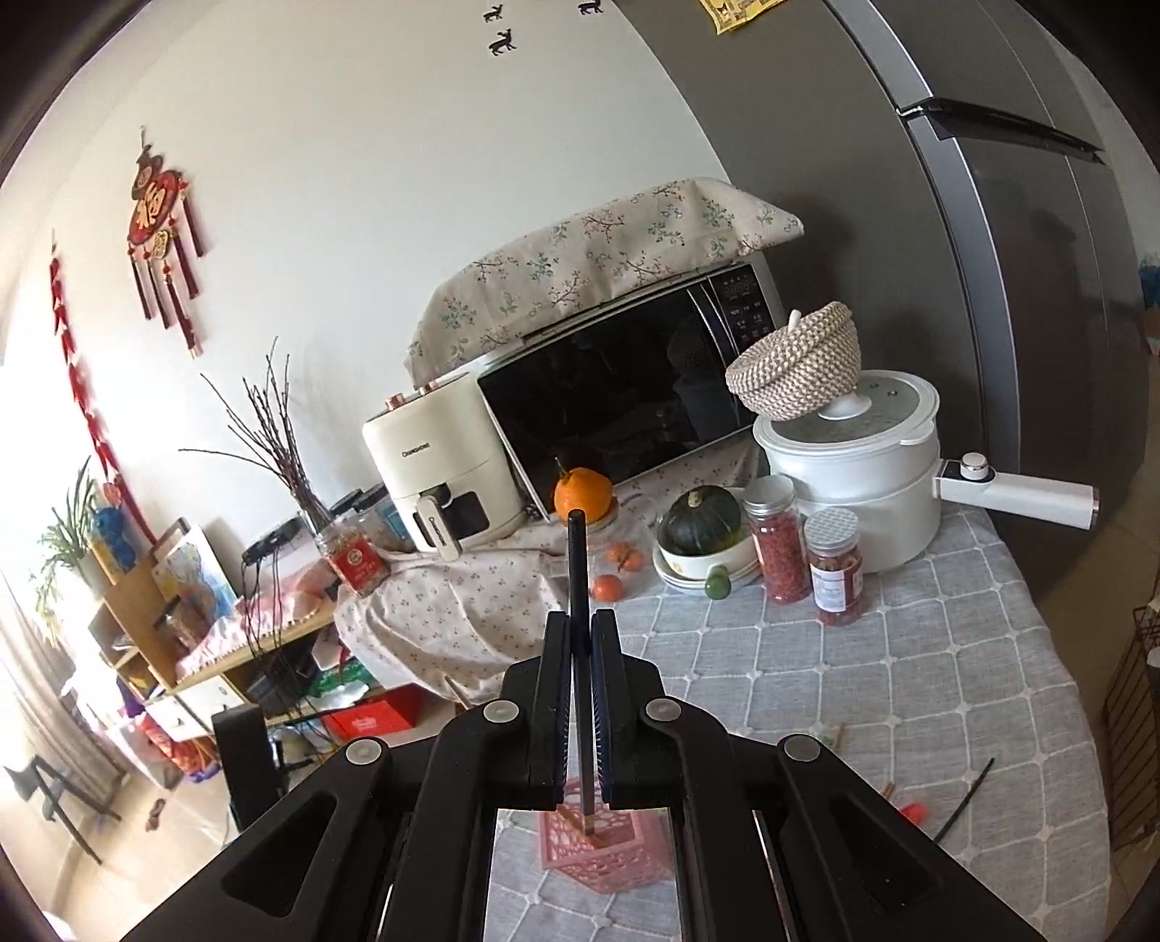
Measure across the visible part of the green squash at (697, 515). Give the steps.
Real size ≈ 8.4 cm
Edge pixels: (690, 490), (709, 553)
Apparent size = √((709 - 690)² + (553 - 490)²) = 66 px
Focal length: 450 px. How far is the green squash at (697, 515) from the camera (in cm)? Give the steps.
Distance = focal length × real size / apparent size = 450 × 8.4 / 66 = 57.3 cm
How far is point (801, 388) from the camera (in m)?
0.413
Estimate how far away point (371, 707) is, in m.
0.986
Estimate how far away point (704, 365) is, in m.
0.622
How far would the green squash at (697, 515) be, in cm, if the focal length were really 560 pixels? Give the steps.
Distance = focal length × real size / apparent size = 560 × 8.4 / 66 = 71.3 cm
